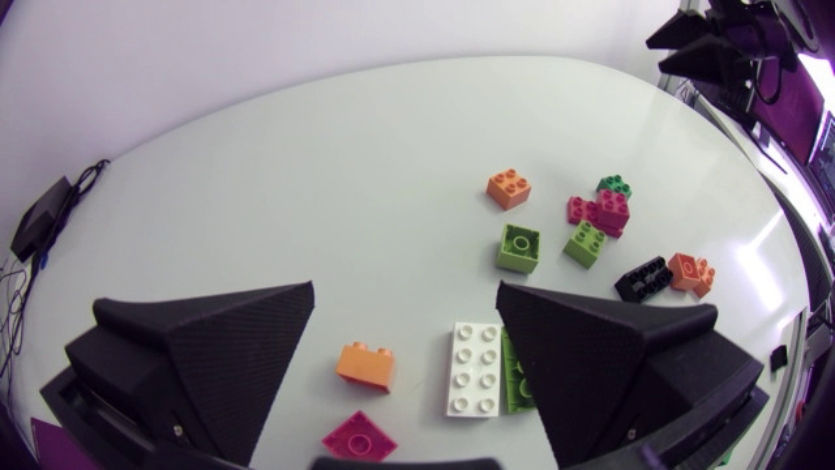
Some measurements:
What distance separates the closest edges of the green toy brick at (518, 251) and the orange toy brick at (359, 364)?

4 in.

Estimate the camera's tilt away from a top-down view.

38°.

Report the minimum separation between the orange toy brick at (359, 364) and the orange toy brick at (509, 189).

7 in.

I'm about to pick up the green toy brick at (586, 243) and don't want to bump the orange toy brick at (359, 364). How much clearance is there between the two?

7 in.

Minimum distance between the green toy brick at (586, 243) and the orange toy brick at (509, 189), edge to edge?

2 in.

